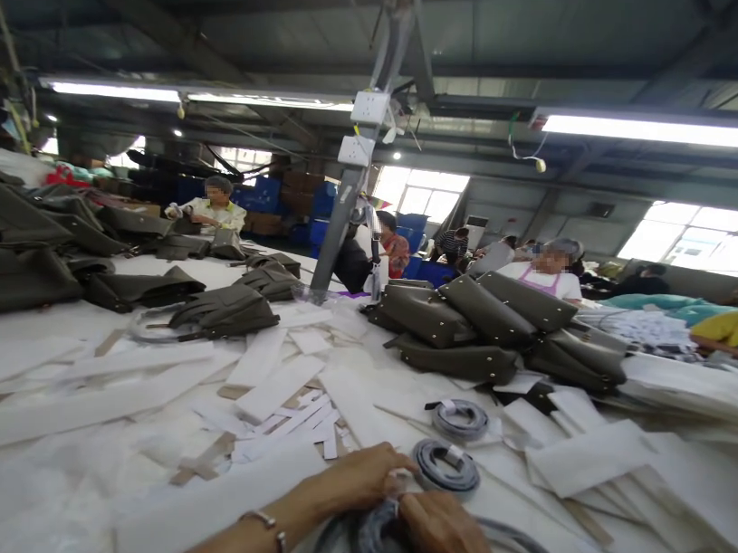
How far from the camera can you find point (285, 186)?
7380 mm

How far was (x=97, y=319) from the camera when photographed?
692 millimetres

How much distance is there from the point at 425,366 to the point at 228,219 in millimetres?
2239

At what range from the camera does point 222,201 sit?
2.20 metres

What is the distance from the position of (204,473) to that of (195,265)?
1.25m

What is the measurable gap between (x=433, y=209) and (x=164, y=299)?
25.337ft

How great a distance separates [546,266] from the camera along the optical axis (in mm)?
1825

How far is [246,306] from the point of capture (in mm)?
698

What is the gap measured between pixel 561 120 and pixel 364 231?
0.91m

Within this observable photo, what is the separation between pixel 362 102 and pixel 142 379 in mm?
965

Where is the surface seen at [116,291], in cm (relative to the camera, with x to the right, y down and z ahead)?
(-69.8, 5.4, 74.3)

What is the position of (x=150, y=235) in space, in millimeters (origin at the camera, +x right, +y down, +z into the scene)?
(-1065, -263, 1324)

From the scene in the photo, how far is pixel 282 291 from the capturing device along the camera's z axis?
110.6cm

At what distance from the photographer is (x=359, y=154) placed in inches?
30.13

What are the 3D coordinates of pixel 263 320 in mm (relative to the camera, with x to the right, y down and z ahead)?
(-262, 146, 681)

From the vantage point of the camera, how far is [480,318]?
28.99 inches

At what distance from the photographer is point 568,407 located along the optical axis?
56.4 centimetres

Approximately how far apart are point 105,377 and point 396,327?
26.28 inches
